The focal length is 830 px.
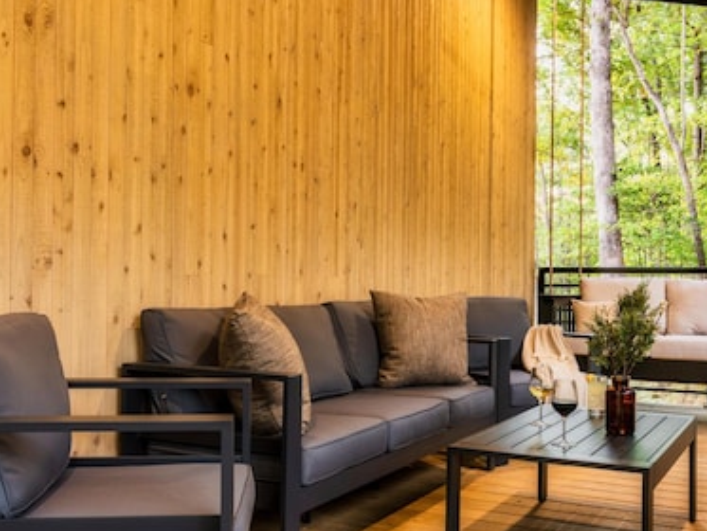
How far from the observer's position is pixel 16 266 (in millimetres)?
2574

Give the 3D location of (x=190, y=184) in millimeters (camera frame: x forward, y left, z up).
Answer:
(3273, 634, 313)

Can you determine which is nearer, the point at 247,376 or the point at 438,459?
the point at 247,376

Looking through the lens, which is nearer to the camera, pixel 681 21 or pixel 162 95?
pixel 162 95

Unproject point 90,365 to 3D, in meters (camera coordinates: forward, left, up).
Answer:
(2.85, 0.89, -0.34)

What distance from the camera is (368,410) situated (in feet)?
10.7

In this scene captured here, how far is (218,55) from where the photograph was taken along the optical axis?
3418mm

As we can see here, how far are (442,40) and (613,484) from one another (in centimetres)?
296

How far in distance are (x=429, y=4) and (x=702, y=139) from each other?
26.1ft

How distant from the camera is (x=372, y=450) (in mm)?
3033

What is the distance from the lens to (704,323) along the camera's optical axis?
20.1 feet

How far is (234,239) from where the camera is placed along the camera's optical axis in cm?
353

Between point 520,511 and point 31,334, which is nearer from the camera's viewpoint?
point 31,334

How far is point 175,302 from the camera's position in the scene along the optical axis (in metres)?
3.21

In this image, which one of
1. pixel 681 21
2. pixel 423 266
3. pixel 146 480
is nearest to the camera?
pixel 146 480

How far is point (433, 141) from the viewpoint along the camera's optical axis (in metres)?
5.27

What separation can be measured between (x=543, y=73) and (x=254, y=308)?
10520 millimetres

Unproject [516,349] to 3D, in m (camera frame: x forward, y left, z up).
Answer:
(4.89, -0.96, -0.50)

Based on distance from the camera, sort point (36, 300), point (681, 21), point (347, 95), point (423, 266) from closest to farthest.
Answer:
point (36, 300), point (347, 95), point (423, 266), point (681, 21)

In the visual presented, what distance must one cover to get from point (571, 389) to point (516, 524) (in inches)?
28.6

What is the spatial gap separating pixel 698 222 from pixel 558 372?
376 inches

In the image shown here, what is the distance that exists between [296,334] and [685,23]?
402 inches

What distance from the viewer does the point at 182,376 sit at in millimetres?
2788
